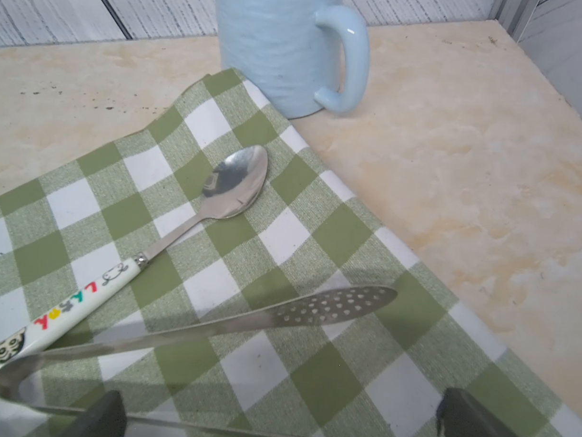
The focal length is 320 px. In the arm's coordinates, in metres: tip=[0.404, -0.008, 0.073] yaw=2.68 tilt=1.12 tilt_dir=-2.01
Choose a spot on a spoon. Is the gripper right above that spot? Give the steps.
Spoon: pixel (220, 191)
Going straight down, the gripper lands at: (291, 419)
Offset right in the image: about -0.042 m
Offset up in the image: about 0.107 m
Image right, in the arm's axes = (cos(yaw), sin(yaw)) = (cos(2.68), sin(2.68)) = (-0.895, 0.445)
Image up, in the arm's axes = (-sin(yaw), cos(yaw)) = (-0.445, -0.895)
Move = offset right * image right + offset up * image up = -0.042 * (-0.895, 0.445) + 0.107 * (-0.445, -0.895) = (-0.010, -0.114) m
Target = tip + move = (0.404, -0.008) + (-0.010, -0.114) = (0.394, -0.122) m
Distance to move = sqrt((-0.010)^2 + (-0.114)^2) = 0.114 m
Lined up (within 0.02 m)? 0.114 >= 0.02, so no
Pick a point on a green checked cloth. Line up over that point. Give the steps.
Green checked cloth: pixel (280, 231)
Going straight down, the gripper lands at: (291, 419)
Offset right in the image: about -0.007 m
Offset up in the image: about 0.084 m
Image right, in the arm's axes = (cos(yaw), sin(yaw)) = (cos(2.68), sin(2.68)) = (-0.895, 0.445)
Image up, in the arm's axes = (-sin(yaw), cos(yaw)) = (-0.445, -0.895)
Move = offset right * image right + offset up * image up = -0.007 * (-0.895, 0.445) + 0.084 * (-0.445, -0.895) = (-0.031, -0.078) m
Target = tip + move = (0.404, -0.008) + (-0.031, -0.078) = (0.373, -0.086) m
Distance to move = sqrt((-0.031)^2 + (-0.078)^2) = 0.084 m
Lined up before moving (within 0.02 m)? 0.084 >= 0.02, so no
